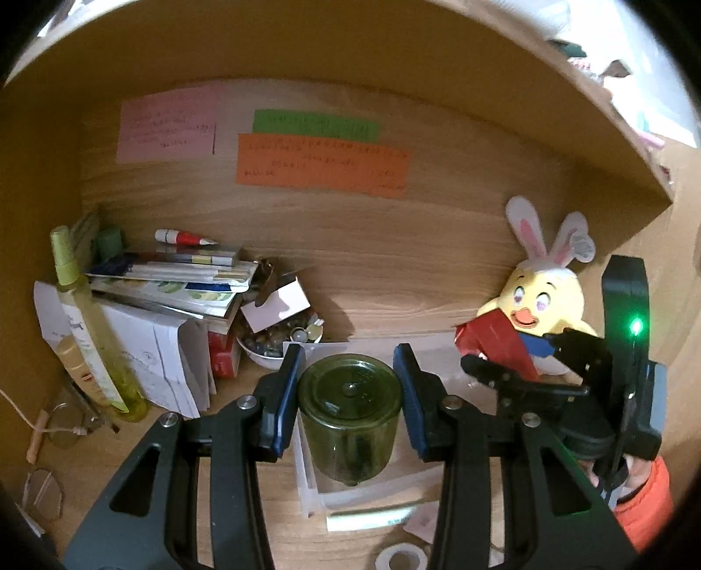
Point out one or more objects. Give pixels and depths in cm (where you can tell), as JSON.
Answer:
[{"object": "green bottle", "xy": [348, 417], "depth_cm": 8.4}, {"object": "white bowl", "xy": [263, 360], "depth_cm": 28.0}, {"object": "table", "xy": [110, 447]}]

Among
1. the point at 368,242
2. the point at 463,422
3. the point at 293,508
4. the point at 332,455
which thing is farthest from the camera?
the point at 368,242

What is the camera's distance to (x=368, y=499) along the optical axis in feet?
0.598

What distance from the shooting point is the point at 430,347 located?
342mm

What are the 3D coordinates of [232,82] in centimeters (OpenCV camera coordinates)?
(-13.2, -22.5, 21.8)

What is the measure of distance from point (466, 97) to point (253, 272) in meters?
0.287

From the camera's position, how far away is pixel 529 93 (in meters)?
0.140

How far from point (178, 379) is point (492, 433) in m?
0.240

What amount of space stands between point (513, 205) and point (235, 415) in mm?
414

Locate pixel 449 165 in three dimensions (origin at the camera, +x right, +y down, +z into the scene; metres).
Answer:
(0.128, -0.153, 0.309)

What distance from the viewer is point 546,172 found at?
0.324m

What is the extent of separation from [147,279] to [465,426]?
0.277m

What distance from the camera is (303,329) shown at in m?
0.309

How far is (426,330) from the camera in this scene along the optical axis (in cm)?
43.9

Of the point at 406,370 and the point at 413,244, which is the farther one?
the point at 413,244

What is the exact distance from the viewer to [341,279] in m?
0.365

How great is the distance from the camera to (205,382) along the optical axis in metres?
0.247

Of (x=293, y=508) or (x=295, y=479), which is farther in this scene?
(x=295, y=479)
